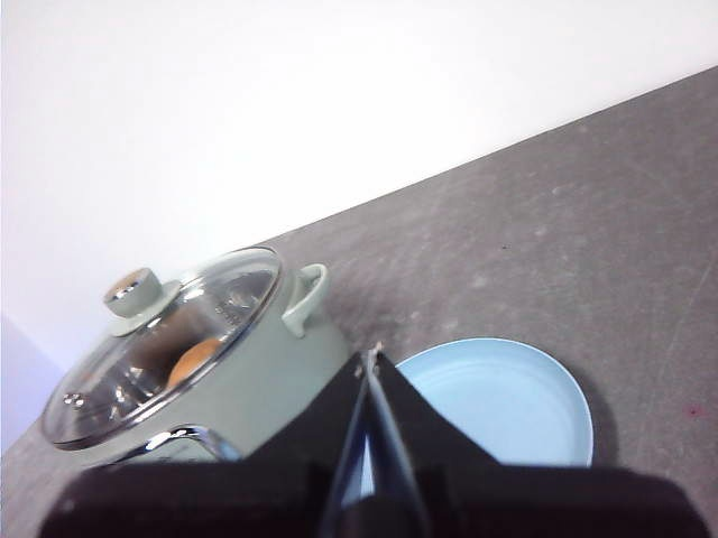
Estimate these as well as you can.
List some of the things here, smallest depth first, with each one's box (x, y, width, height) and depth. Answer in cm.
- gray pot: [42, 248, 307, 217], 35.9 cm
- light blue plate: [397, 338, 196, 128], 36.7 cm
- orange food item: [167, 338, 54, 51], 45.4 cm
- glass pot lid: [43, 248, 239, 201], 51.4 cm

